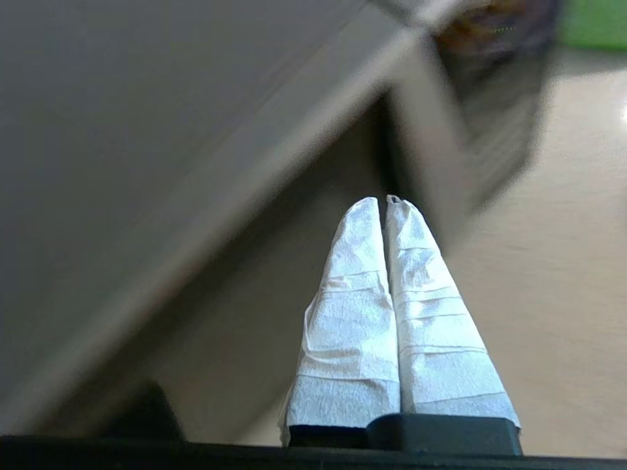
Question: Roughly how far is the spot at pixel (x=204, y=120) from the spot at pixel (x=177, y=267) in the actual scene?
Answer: Approximately 6 cm

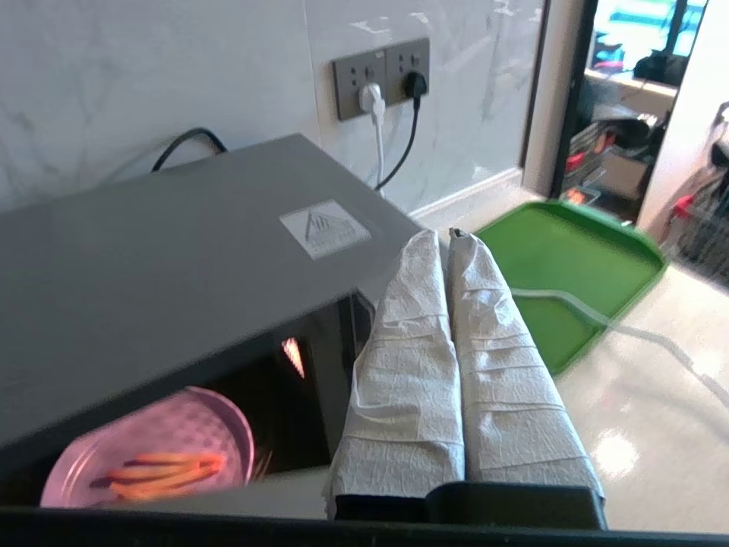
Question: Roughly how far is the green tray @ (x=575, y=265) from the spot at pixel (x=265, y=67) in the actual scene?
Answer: Approximately 62 cm

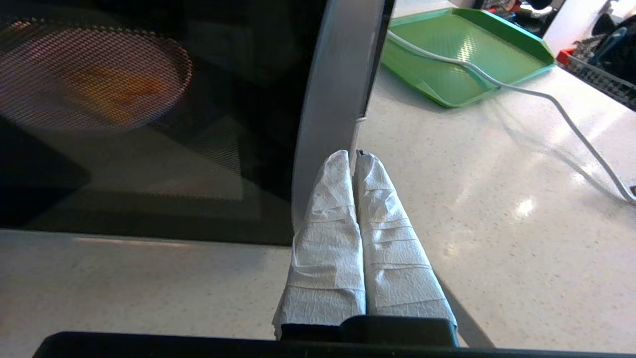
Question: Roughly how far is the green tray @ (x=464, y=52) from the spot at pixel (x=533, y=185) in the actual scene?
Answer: Approximately 38 cm

